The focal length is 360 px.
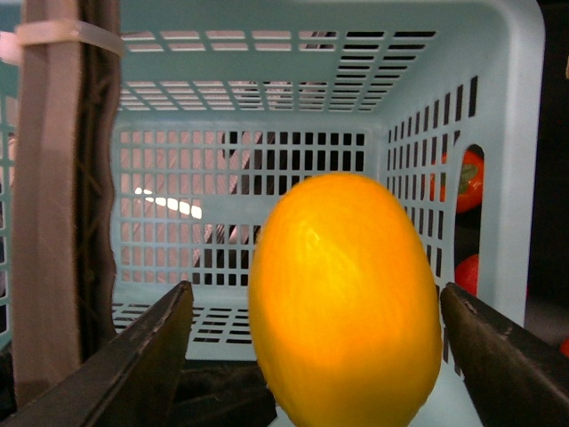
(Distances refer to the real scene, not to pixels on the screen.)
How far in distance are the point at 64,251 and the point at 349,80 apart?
21.6cm

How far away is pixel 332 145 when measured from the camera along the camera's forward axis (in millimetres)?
357

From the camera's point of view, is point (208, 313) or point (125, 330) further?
point (208, 313)

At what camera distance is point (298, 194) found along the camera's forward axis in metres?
0.10

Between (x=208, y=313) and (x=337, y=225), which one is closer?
(x=337, y=225)

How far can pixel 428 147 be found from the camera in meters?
0.25

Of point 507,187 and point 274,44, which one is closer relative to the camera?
point 507,187

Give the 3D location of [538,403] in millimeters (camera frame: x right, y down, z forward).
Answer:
(50, 36, 69)

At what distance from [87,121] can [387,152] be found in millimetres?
284

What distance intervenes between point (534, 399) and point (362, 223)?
0.05 metres

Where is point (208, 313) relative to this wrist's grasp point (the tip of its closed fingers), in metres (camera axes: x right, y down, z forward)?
(-0.084, 0.074, 0.255)

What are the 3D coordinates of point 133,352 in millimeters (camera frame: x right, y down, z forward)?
(-31, 27, 71)

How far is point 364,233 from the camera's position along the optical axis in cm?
8.8

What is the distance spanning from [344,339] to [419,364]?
0.070 ft

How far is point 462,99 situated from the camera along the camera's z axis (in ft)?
0.65

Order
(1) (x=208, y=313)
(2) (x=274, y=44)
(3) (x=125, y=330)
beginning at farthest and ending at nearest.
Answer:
1. (1) (x=208, y=313)
2. (2) (x=274, y=44)
3. (3) (x=125, y=330)

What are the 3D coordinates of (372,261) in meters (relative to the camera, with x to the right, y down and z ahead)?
(0.021, 0.011, 0.085)

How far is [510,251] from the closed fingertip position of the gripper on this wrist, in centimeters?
12.1

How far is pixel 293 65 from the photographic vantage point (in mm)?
229

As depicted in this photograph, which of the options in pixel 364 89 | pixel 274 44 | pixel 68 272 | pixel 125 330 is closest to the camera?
pixel 125 330

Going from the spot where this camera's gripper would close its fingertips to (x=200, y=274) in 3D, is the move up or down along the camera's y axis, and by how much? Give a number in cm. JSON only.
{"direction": "down", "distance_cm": 3.8}

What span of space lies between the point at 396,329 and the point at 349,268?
0.02 m

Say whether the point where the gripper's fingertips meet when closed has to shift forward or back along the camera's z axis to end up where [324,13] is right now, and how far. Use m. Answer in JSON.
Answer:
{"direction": "forward", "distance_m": 0.070}

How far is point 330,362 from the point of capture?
81 mm

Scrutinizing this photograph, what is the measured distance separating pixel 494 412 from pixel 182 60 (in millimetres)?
234

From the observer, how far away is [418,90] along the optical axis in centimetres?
24.7

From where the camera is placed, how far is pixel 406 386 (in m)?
0.09
